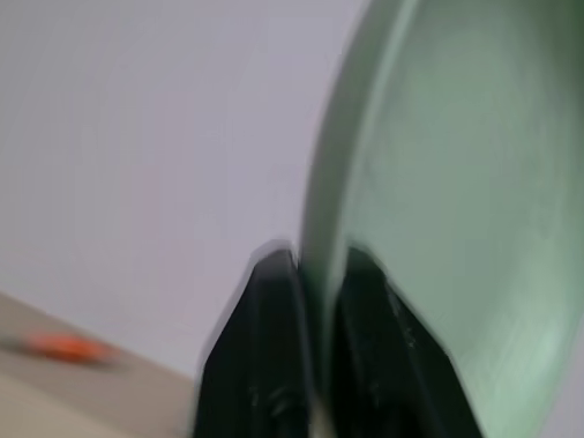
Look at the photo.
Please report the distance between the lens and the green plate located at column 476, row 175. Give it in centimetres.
15.2 centimetres.

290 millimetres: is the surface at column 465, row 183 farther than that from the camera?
No.

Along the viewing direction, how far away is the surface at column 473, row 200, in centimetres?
15.6 centimetres.

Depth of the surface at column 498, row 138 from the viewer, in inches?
6.2 inches.

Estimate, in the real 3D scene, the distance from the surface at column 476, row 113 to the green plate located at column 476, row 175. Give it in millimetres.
20 millimetres.

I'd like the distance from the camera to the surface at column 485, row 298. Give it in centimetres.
17.6 centimetres.

